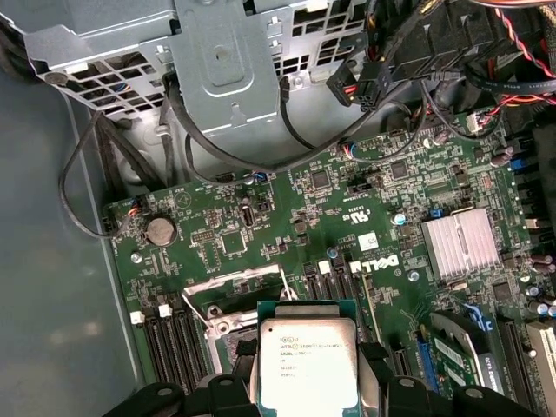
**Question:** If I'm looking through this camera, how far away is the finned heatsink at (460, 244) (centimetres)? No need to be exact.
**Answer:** About 24 centimetres.

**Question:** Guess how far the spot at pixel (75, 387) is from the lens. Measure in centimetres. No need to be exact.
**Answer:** Approximately 18 centimetres.

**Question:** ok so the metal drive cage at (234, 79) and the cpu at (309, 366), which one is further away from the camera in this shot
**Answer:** The metal drive cage sits farther back.

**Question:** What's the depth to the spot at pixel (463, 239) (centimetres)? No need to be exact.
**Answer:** Roughly 24 centimetres from the viewpoint.

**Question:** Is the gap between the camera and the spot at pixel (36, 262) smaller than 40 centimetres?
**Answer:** yes

